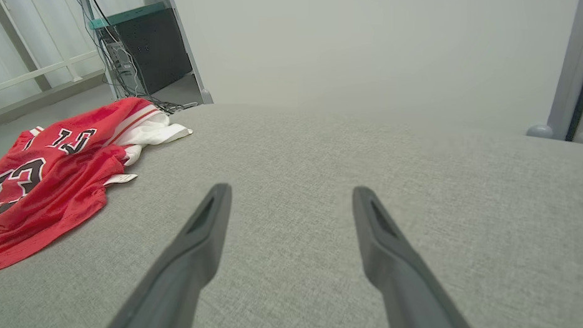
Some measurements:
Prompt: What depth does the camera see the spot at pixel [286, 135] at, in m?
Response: 0.397 metres

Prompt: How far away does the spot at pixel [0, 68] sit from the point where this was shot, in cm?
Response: 242.6 centimetres

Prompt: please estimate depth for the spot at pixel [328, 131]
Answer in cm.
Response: 39.3 centimetres

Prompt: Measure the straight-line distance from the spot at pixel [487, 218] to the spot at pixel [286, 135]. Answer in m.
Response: 0.248 metres

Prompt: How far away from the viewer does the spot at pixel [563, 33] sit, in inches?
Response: 17.9 inches

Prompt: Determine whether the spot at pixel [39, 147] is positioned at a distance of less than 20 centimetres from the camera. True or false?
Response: false

